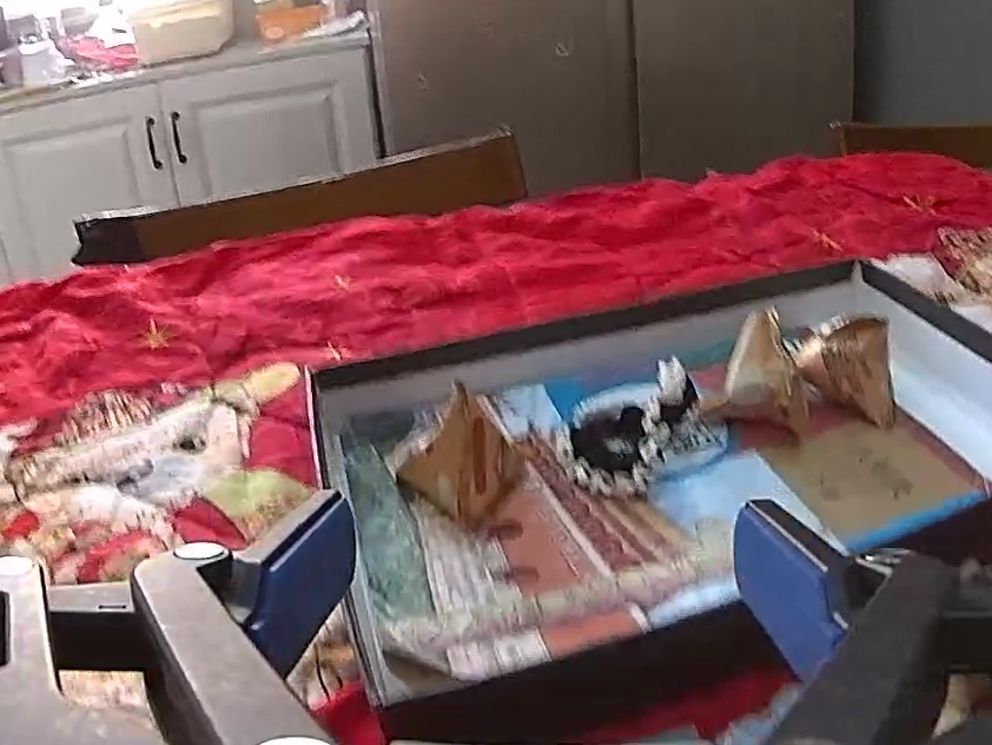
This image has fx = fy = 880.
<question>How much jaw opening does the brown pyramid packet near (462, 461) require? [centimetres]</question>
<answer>Looks like 4.3 centimetres.</answer>
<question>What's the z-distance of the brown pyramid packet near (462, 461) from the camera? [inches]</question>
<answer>Somewhere near 13.6 inches.</answer>
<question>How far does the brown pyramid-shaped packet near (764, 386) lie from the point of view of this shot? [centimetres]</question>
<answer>I'd say 39.3 centimetres.</answer>
